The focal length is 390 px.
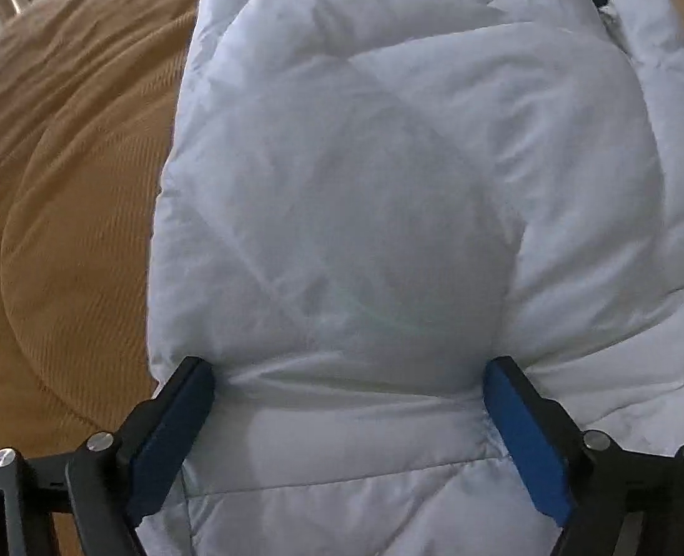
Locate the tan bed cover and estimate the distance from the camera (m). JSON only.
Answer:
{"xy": [42, 185], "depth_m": 0.151}

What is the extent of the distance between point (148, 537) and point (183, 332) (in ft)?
0.214

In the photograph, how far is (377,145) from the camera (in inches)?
4.48

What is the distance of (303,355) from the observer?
0.105 meters

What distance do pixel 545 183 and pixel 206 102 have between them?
0.125 metres

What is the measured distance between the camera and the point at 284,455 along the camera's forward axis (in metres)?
0.099

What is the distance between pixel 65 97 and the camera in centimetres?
17.7

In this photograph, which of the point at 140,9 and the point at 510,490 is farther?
the point at 140,9

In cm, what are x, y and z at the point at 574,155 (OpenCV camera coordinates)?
(8.2, -4.2, 11.1)

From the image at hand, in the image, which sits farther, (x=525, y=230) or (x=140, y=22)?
(x=140, y=22)

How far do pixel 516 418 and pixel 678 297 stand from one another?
8.5 cm

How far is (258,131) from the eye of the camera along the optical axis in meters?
0.117

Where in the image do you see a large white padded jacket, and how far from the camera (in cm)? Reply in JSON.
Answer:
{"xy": [404, 185], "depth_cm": 11.0}

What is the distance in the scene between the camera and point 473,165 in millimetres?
114

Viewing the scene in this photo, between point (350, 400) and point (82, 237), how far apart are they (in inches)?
5.08

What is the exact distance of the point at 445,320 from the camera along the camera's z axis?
0.107m

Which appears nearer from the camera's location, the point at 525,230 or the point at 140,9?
the point at 525,230

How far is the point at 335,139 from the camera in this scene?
0.374 ft

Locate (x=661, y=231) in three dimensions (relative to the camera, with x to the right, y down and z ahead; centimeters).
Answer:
(12.0, -1.5, 10.6)
